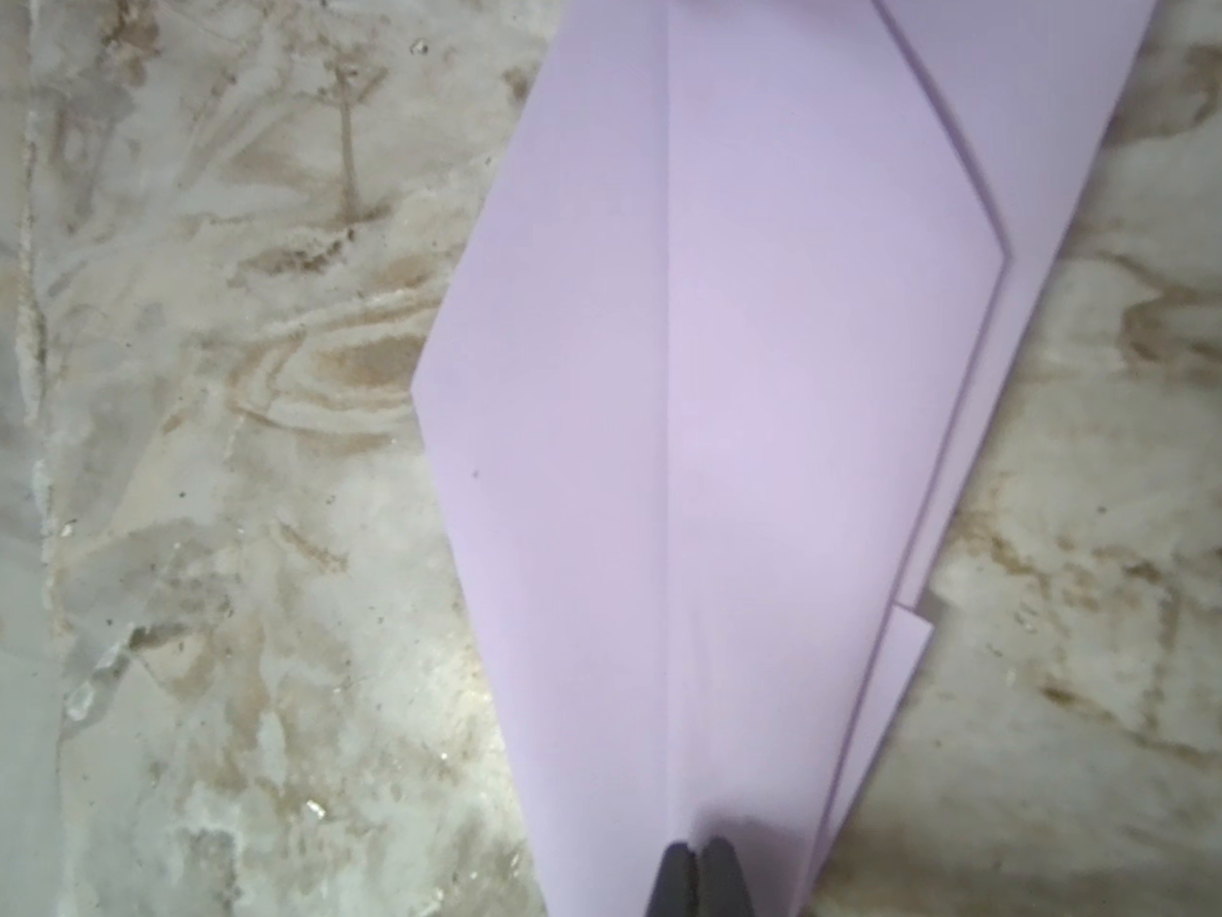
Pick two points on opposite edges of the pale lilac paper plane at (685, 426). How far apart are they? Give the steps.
Real size ≈ 9.6 cm
Edge pixels: (431, 336), (945, 519)
Size in the image = √((945 - 431)² + (519 - 336)²) = 546 px
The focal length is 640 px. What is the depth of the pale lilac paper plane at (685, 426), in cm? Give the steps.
Depth = focal length × real size / size in the image = 640 × 9.6 / 546 = 11.3 cm
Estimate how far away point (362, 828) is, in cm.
11.6
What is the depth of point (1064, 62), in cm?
9.4
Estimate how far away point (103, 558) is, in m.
0.141
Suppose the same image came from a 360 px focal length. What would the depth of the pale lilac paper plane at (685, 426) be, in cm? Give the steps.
Depth = focal length × real size / size in the image = 360 × 9.6 / 546 = 6.3 cm
